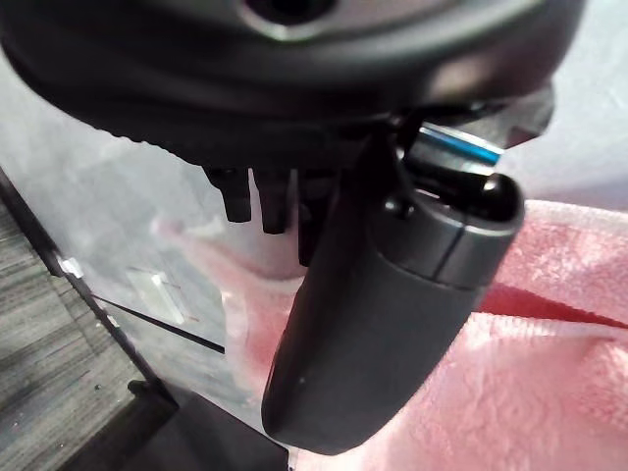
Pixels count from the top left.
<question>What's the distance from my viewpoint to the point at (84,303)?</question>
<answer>The depth is 71.6 centimetres.</answer>
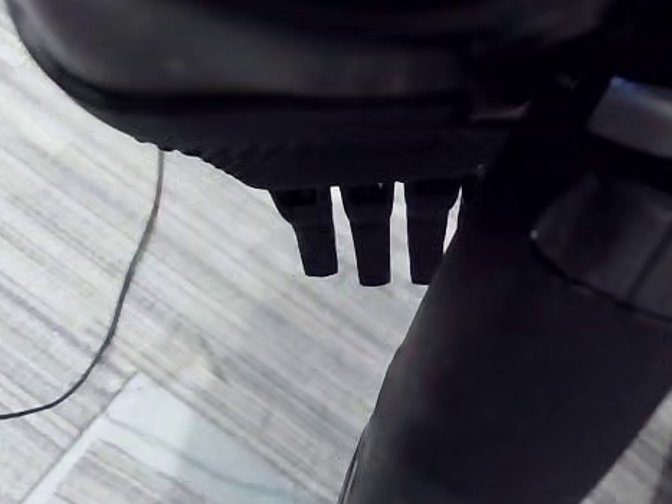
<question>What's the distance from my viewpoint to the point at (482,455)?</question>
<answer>The depth is 6.6 centimetres.</answer>
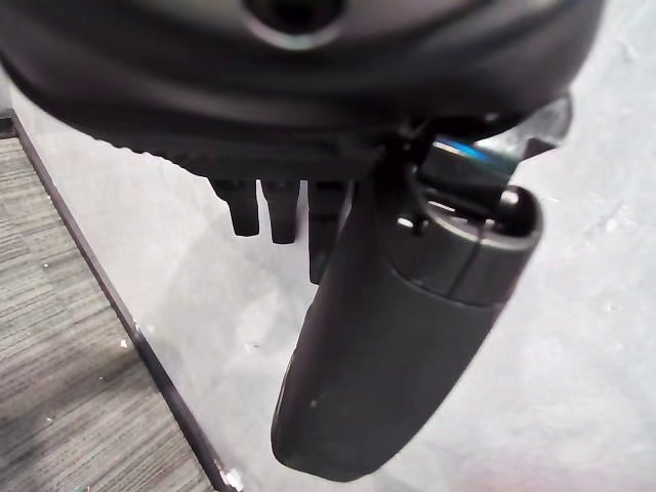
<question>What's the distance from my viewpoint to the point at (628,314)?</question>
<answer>The depth is 10.0 centimetres.</answer>
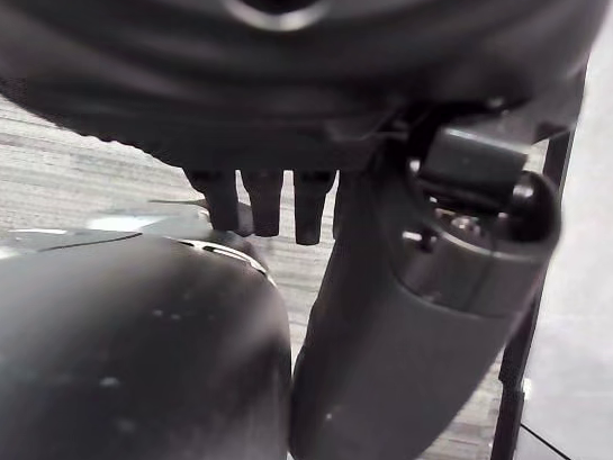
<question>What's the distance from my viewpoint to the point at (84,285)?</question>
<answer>The depth is 8.8 centimetres.</answer>
